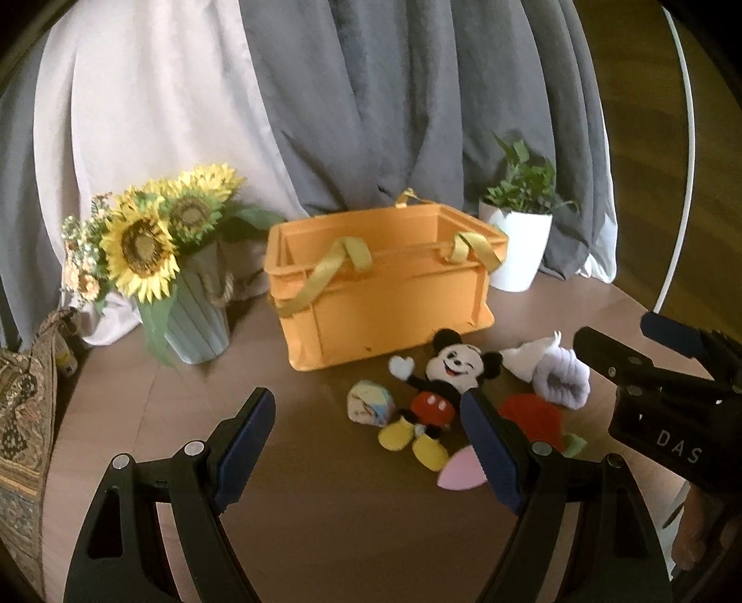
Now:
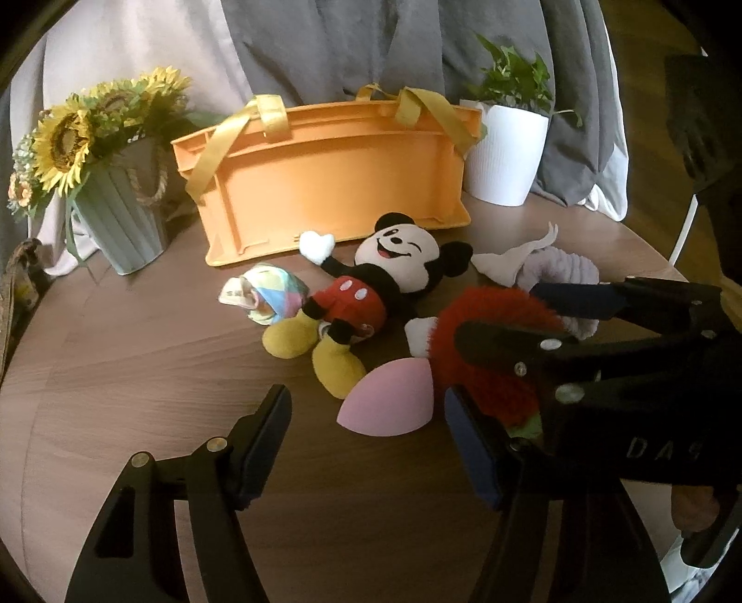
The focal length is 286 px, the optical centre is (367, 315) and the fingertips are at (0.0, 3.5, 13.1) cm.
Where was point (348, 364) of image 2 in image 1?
[441, 451]
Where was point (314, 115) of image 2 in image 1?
[391, 259]
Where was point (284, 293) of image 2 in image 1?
[386, 406]
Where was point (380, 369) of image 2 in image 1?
[458, 453]
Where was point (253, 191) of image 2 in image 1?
[338, 314]
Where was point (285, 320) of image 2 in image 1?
[391, 424]
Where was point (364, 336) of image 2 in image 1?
[445, 432]
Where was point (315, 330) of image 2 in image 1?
[412, 430]
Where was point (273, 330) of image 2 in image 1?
[385, 432]
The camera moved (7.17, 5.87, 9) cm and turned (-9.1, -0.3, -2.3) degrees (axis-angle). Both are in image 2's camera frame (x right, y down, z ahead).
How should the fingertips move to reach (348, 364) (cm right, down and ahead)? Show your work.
Same point in image 1: (441, 451)
Lens distortion: too large to triangulate
Estimated depth ≈ 15.5 cm
Right of the camera = (x - centre x) × depth / focal length = (348 - 367) × 15.5 / 286 = -1.0 cm
Down from the camera = (y - centre y) × depth / focal length = (364 - 315) × 15.5 / 286 = 2.7 cm
From the fingertips = (right, down, depth) - fingertips = (-1.0, 2.7, 15.5) - (0.0, 3.5, 13.1) = (-1.0, -0.8, 2.4) cm
Between the fingers? no
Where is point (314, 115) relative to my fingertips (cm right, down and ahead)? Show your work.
Same point in image 1: (391, 259)
Lens distortion: too large to triangulate
Estimated depth ≈ 18.6 cm
Right of the camera ≈ -4.3 cm
Down from the camera ≈ -16.0 cm
From the fingertips = (right, down, depth) - fingertips = (-4.3, -16.0, 18.6) - (0.0, 3.5, 13.1) = (-4.3, -19.5, 5.5) cm
Between the fingers? no
